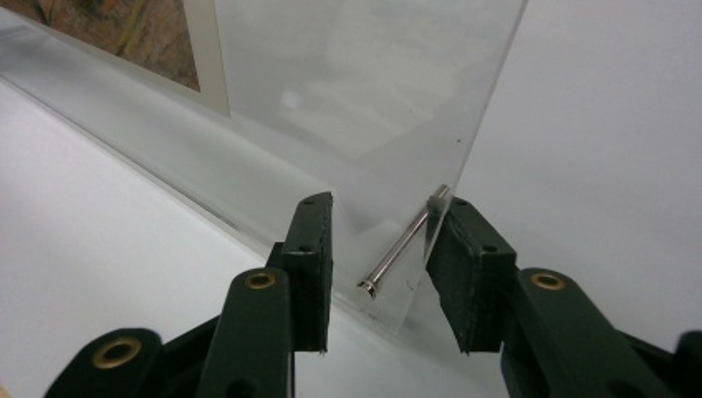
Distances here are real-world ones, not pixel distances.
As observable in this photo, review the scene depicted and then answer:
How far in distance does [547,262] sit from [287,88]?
0.15 meters

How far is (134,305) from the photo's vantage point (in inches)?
5.54

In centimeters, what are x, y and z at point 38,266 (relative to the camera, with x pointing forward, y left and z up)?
(15.4, 13.4, -2.9)

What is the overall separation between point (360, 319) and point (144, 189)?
0.406 feet

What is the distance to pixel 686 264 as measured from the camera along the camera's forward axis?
13.4 centimetres

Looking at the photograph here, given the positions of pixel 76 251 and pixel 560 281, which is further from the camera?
pixel 76 251

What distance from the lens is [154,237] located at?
0.16 metres

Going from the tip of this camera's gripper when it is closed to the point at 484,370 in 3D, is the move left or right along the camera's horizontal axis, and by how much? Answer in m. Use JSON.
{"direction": "right", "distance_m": 0.036}

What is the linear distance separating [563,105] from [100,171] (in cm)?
23.8

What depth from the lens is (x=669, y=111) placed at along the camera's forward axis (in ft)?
0.57

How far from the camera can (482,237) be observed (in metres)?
0.08

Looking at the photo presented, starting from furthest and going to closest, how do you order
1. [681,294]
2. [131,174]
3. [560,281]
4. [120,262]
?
[131,174]
[120,262]
[681,294]
[560,281]

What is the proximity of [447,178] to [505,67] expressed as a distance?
0.279 feet

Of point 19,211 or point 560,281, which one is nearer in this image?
point 560,281

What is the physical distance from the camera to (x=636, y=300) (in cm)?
12.8

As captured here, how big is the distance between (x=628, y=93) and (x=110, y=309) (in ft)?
0.85

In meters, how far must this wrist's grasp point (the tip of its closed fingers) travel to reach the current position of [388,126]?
0.08

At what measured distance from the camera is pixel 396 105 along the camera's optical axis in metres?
0.19

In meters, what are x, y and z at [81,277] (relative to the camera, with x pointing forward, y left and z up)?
(0.149, 0.112, -0.033)

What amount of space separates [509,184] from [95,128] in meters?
0.22

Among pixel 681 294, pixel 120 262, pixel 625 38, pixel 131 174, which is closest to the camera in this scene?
pixel 681 294

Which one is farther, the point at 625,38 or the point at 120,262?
the point at 625,38

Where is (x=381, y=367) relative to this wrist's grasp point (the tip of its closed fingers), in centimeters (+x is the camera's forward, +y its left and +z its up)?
(1.1, -0.2, -5.1)

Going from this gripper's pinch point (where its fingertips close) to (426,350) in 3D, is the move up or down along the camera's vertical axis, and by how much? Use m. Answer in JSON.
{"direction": "down", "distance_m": 0.046}

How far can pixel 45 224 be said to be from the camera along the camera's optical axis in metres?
0.17

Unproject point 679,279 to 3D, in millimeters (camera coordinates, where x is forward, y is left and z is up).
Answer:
(131, -120, -30)

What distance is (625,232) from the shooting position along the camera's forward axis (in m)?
0.14
